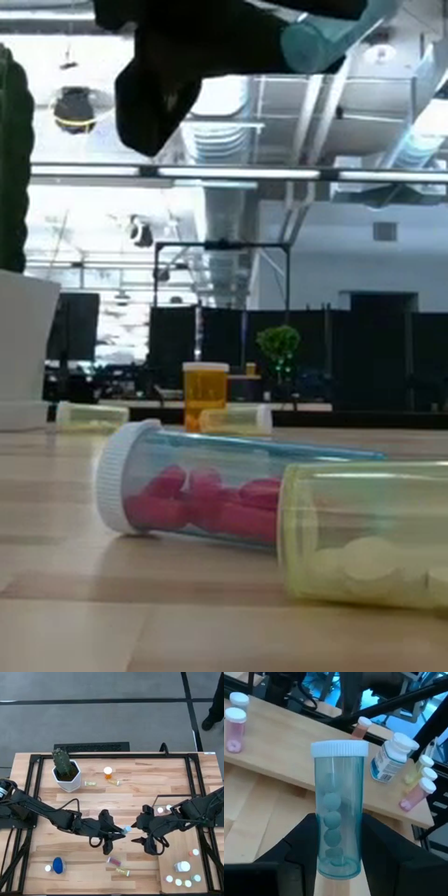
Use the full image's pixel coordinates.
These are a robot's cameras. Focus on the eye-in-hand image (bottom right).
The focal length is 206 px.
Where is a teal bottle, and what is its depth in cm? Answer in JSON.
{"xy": [338, 809], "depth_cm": 8.9}
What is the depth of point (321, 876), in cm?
27.4
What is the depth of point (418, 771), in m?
0.39
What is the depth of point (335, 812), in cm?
8.9
